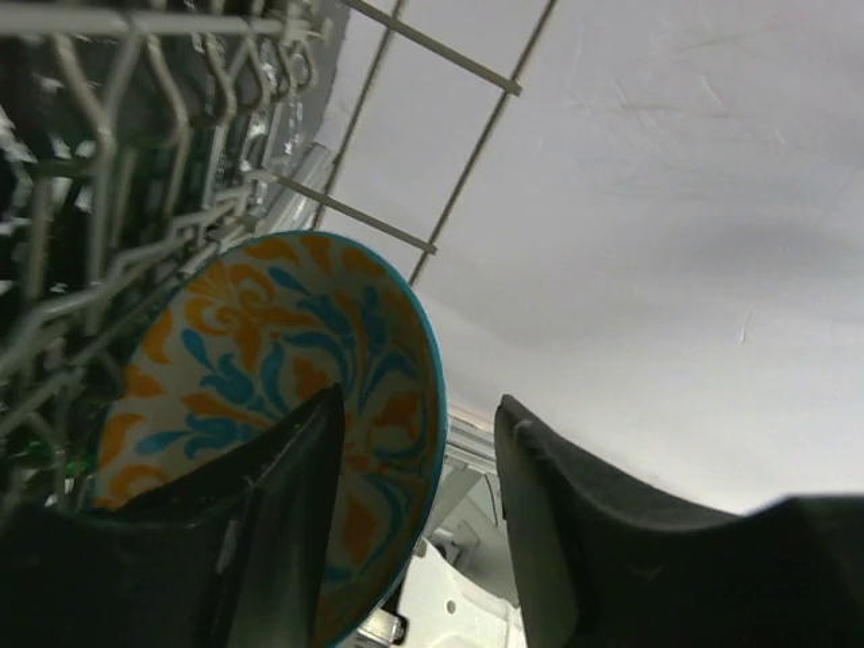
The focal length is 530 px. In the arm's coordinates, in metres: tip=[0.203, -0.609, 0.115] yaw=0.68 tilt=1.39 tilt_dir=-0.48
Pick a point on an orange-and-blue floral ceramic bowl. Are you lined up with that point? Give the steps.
Orange-and-blue floral ceramic bowl: pixel (294, 313)
Going straight down, the gripper lands at: (371, 376)
Gap right in the image ~ 0.003 m
Gap up in the image ~ -0.013 m, after correcting for the viewing angle (in raw pixels, the point is above the landing spot)
Image right, in the arm's axes = (cos(yaw), sin(yaw)) = (cos(0.68), sin(0.68)) = (0.778, 0.629)
Image up, in the arm's axes = (-sin(yaw), cos(yaw)) = (-0.629, 0.778)
Move = gap right * image right + gap up * image up = 0.003 * (0.778, 0.629) + (-0.013) * (-0.629, 0.778) = (0.011, -0.008) m
New position = tip + move = (0.203, -0.609) + (0.011, -0.008) = (0.214, -0.617) m
Distance to move = sqrt(0.011**2 + (-0.008)**2) = 0.014 m
Lined up (within 0.02 m)? 0.014 < 0.02, so yes
